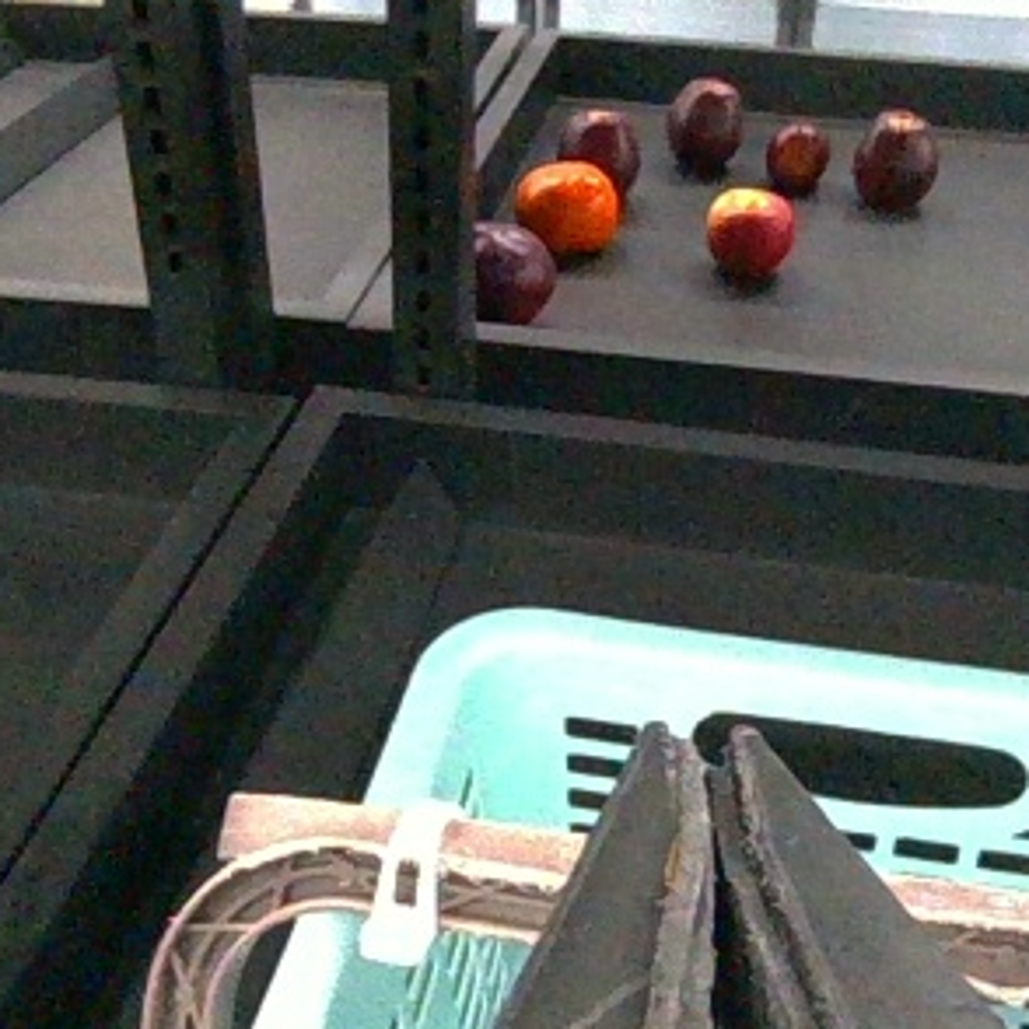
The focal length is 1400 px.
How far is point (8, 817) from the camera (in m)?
0.56
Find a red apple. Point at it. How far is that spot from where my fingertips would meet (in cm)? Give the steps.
Where the fingertips would meet: at (691, 768), depth ≈ 10.2 cm
Red apple: at (754, 225), depth ≈ 125.8 cm
Forward = object depth - fingertip depth = 125.8 - 10.2 = 115.6 cm
Right of the fingertips ≈ 15.7 cm
Down from the fingertips ≈ -24.5 cm
Straight-line distance = √(forward² + right² + down²) = √(115.6² + 15.7² + (-24.5)²) = 119.2 cm
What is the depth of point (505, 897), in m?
0.23
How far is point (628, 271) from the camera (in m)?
1.28
